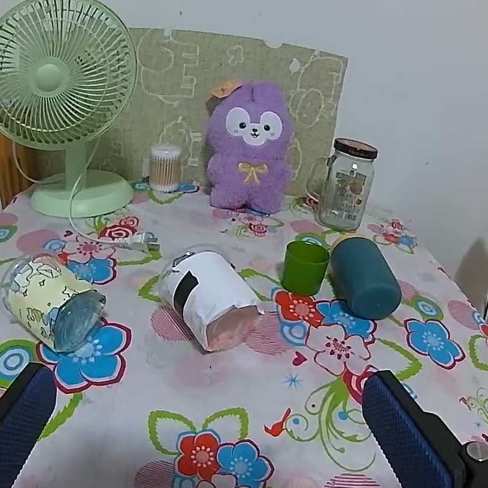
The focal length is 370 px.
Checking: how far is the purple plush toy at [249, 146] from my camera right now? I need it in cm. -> 55.7
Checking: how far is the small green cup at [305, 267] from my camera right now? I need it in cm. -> 39.8
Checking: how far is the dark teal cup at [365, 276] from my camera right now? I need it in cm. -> 37.5
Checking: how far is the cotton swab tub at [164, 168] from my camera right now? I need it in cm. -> 62.0
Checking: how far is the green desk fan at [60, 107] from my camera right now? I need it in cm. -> 41.0
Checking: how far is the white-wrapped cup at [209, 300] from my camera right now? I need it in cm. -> 29.7
